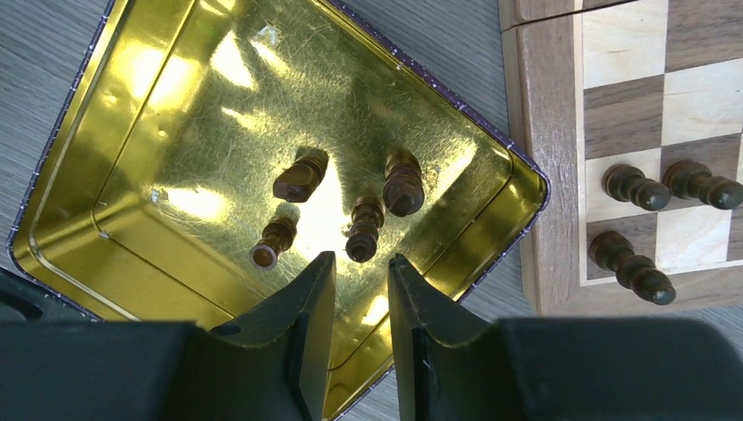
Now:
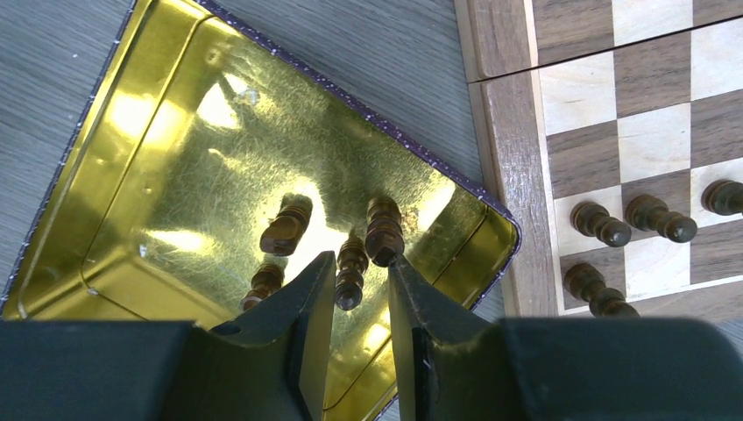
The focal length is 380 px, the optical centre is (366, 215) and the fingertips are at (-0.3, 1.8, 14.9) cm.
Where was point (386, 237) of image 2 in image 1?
[406, 185]
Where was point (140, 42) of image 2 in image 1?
out of view
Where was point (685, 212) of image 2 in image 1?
[732, 179]
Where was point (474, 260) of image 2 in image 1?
[494, 223]
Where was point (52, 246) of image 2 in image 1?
[63, 182]
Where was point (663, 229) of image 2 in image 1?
[706, 194]
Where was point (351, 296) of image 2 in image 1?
[365, 247]
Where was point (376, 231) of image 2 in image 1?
[395, 180]
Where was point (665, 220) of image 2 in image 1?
[709, 185]
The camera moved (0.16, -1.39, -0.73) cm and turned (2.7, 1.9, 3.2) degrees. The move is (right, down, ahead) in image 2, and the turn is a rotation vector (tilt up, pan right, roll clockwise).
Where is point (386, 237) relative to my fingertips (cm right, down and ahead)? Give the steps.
In image 1: (406, 185)
Lens distortion: small
Without the rotation = (406, 185) rotated by (-2.7, -1.9, -3.2) degrees = (392, 201)
Parallax in y = 201 - 237 = -36 px
Pixels from centre = 201 - 215 = -14 px
Depth = (focal length · move down - pixels from centre · move ahead) / parallax = (380 · (-1.39) - (-14) · (-0.73)) / (-36) = (-528.2 - 10.22) / (-36) = -538.42 / (-36) = 15.0 cm
Right of the camera = (x - centre x) · depth / focal length = (386 - 366) · 15.0 / 380 = 0.8 cm
Down from the camera = (y - centre y) · depth / focal length = (237 - 215) · 15.0 / 380 = 0.9 cm
Offset = (right, down, depth) - fingertips = (0.8, 0.9, 15.0) - (-0.3, 1.8, 14.9) = (1.1, -0.9, 0.1) cm
If I closed now, would that point be between the fingertips? maybe
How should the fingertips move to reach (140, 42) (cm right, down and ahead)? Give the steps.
In image 1: out of view, so can't triangulate
Depth ≈ 14.1 cm
Right of the camera = (x - centre x) · depth / focal length = (140 - 366) · 14.1 / 380 = -8.4 cm
Down from the camera = (y - centre y) · depth / focal length = (42 - 215) · 14.1 / 380 = -6.4 cm
Offset = (right, down, depth) - fingertips = (-8.4, -6.4, 14.1) - (-0.3, 1.8, 14.9) = (-8.1, -8.2, -0.8) cm
If I closed now, would that point be between the fingertips? no
